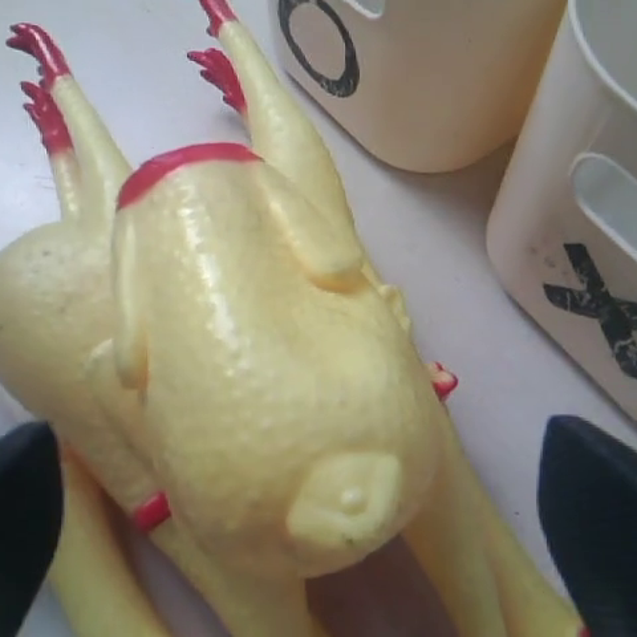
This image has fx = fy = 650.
Input: Should the TCP slide left or right to align with the long rubber chicken?
Output: left
Input: Are the gripper fingertips closer than 57cm to the red feet near x=218, y=69?
Output: yes
Input: how far forward along the approach axis is the long rubber chicken relative to the finger tips
In cm, please. Leave out the unit.
Output: 4.8
